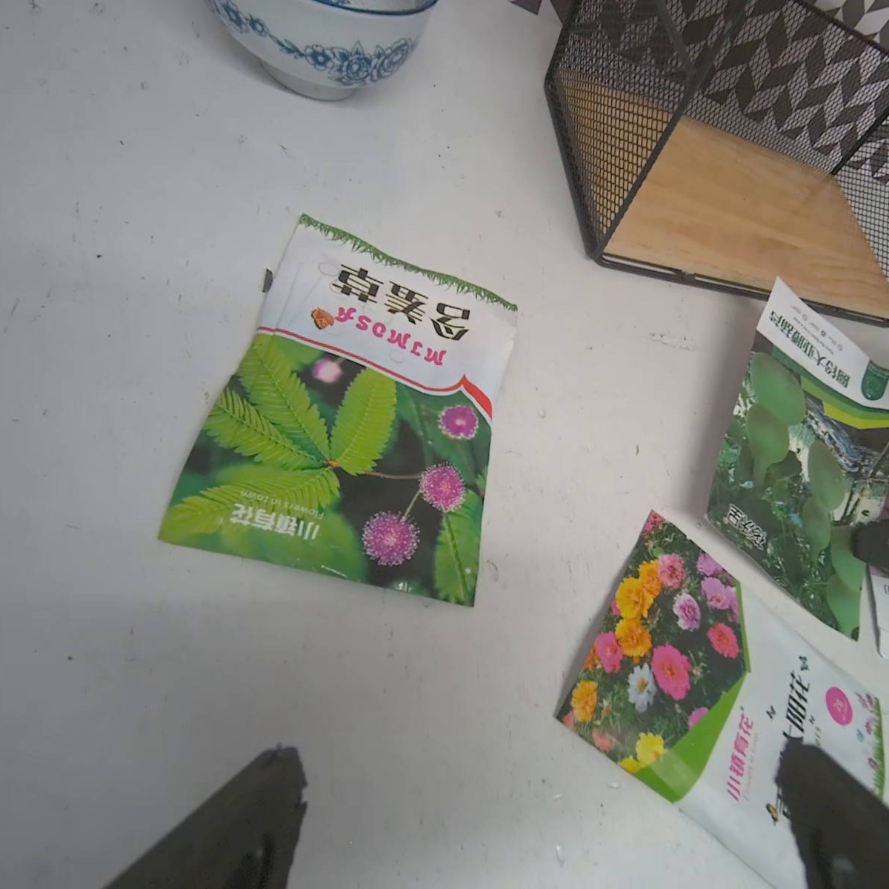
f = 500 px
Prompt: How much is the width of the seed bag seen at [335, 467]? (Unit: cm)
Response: 10.5 centimeters

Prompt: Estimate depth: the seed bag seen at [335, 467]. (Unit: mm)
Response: 191 millimeters

